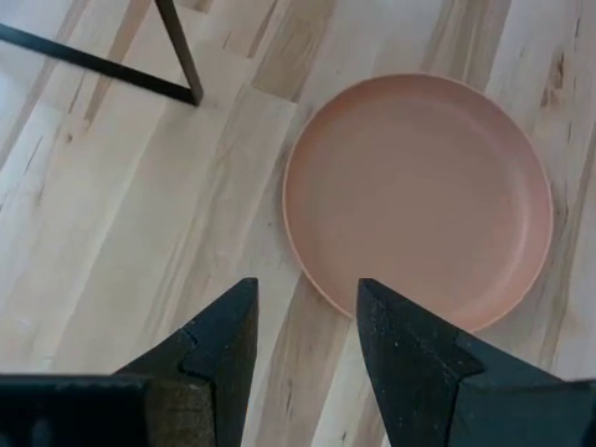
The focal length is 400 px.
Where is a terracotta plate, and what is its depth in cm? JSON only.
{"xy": [419, 200], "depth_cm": 29.4}
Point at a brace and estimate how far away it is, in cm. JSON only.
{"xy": [180, 56], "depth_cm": 22.7}
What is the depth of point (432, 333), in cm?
7.3
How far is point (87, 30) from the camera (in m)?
0.302
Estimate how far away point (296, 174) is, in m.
0.285
